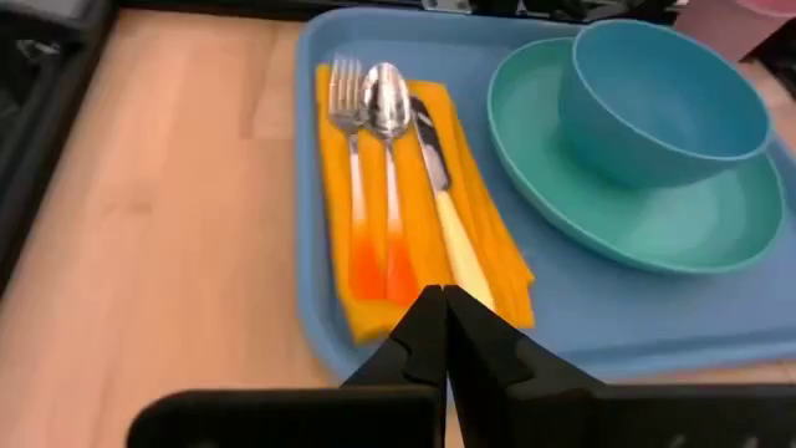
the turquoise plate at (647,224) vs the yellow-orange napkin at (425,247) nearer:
The yellow-orange napkin
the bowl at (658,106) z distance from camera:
13.3 inches
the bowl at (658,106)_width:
5.5 inches
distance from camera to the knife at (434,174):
11.9 inches
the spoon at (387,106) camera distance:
12.8 inches
